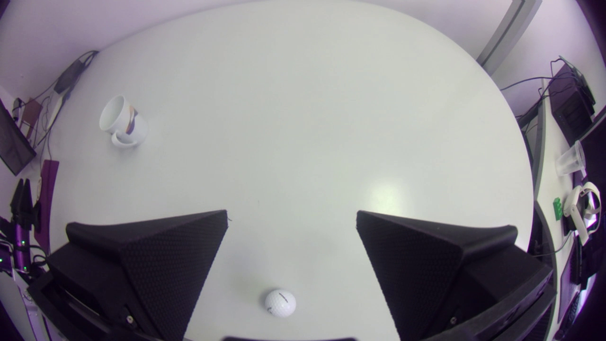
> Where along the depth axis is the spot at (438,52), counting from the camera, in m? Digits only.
0.429
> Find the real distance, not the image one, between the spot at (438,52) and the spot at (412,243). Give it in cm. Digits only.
58.9
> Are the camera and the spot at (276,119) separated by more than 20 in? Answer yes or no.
no
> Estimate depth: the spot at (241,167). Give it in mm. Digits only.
352
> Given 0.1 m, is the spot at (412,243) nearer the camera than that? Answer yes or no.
yes
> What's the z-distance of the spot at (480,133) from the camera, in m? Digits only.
0.343
